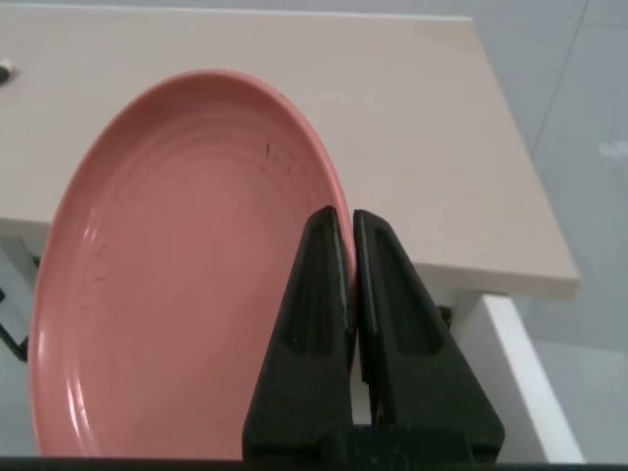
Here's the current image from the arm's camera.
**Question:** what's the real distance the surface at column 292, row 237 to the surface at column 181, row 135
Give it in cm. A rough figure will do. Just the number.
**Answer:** 7

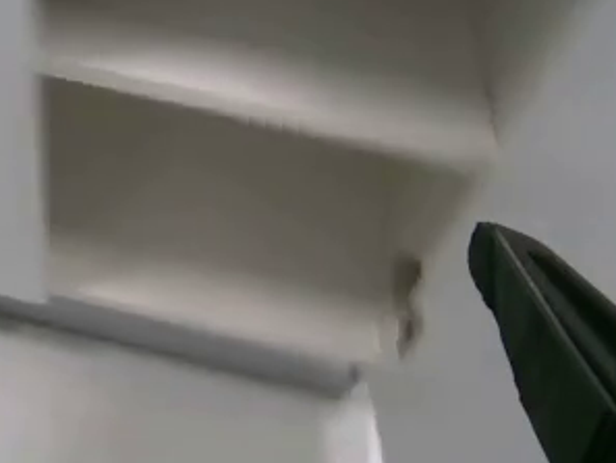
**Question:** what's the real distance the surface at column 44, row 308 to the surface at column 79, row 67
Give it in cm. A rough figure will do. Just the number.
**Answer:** 36

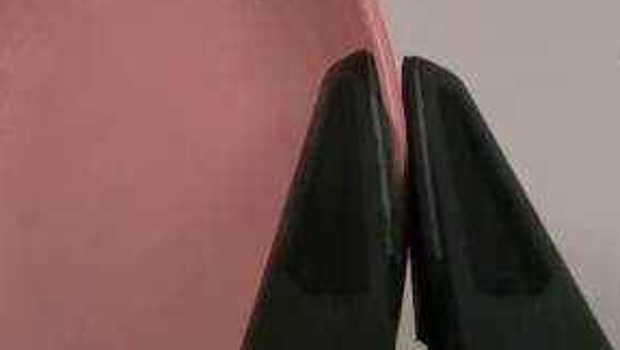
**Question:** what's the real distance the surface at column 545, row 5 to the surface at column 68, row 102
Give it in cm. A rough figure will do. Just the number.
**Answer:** 42

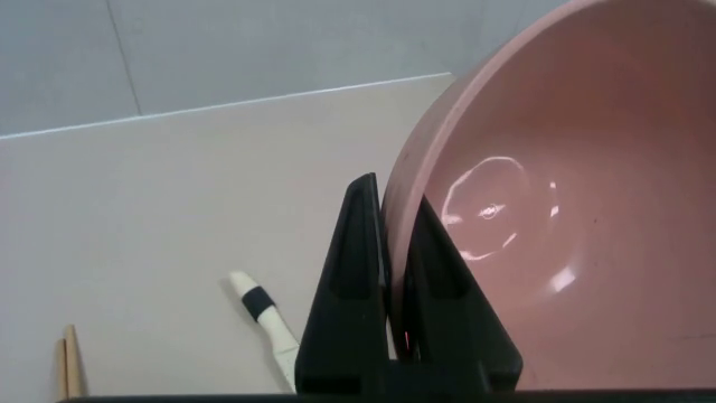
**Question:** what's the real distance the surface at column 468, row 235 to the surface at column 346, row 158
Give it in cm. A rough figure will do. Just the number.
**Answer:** 44

